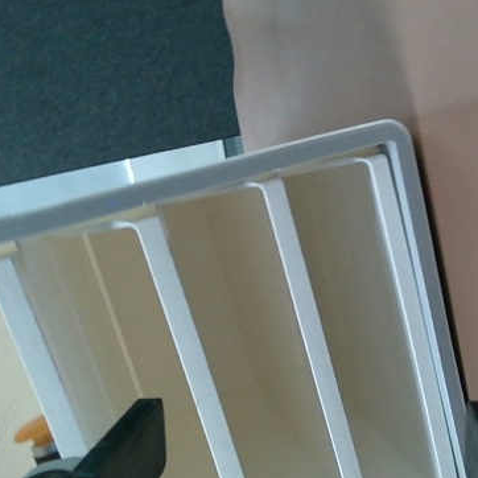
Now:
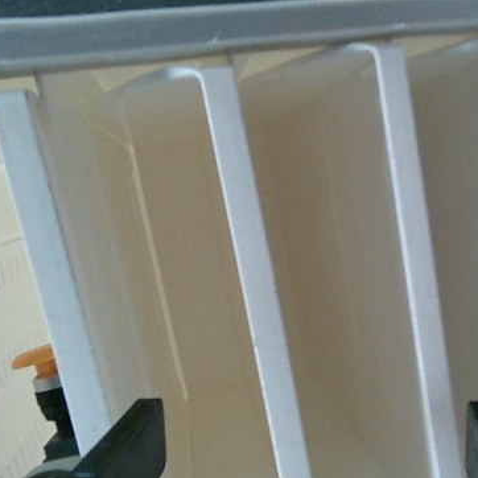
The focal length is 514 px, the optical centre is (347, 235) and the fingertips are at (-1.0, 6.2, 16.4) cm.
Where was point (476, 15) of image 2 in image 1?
[333, 151]
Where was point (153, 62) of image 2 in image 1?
[101, 221]
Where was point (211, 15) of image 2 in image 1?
[139, 189]
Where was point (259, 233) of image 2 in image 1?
[188, 318]
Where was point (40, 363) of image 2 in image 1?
[36, 437]
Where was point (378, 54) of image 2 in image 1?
[264, 189]
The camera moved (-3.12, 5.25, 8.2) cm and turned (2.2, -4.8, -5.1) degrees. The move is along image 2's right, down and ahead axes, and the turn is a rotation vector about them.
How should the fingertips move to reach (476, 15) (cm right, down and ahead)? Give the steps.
In image 1: (333, 151)
Lens distortion: small
Corrected for the turn = (333, 151) rotated by (-2.2, 4.8, 5.1) degrees = (383, 172)
Parallax in y = 172 - 15 = 157 px
Pixels from centre = 172 - 235 = -63 px
Depth = (focal length * move down - pixels from centre * move ahead) / parallax = (514 * 5.25 - (-63) * 8.2) / 157 = (2698.5 - (-516.6)) / 157 = 3215.1 / 157 = 20.5 cm
Right of the camera = (x - centre x) * depth / focal length = (476 - 347) * 20.5 / 514 = 5.1 cm
Down from the camera = (y - centre y) * depth / focal length = (15 - 235) * 20.5 / 514 = -8.8 cm
From the fingertips = (right, down, depth) - fingertips = (5.1, -8.8, 20.5) - (-1.0, 6.2, 16.4) = (6.1, -15.0, 4.1) cm
Between the fingers? no
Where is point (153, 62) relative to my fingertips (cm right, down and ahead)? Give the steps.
In image 1: (101, 221)
Lens distortion: small
Corrected for the turn = (101, 221) rotated by (-2.2, 4.8, 5.1) degrees = (153, 222)
Parallax in y = 222 - 62 = 160 px
Pixels from centre = 222 - 235 = -13 px
Depth = (focal length * move down - pixels from centre * move ahead) / parallax = (514 * 5.25 - (-13) * 8.2) / 160 = (2698.5 - (-106.6)) / 160 = 2805.1 / 160 = 17.5 cm
Right of the camera = (x - centre x) * depth / focal length = (153 - 347) * 17.5 / 514 = -6.6 cm
Down from the camera = (y - centre y) * depth / focal length = (62 - 235) * 17.5 / 514 = -5.9 cm
From the fingertips = (right, down, depth) - fingertips = (-6.6, -5.9, 17.5) - (-1.0, 6.2, 16.4) = (-5.6, -12.1, 1.1) cm
Between the fingers? no
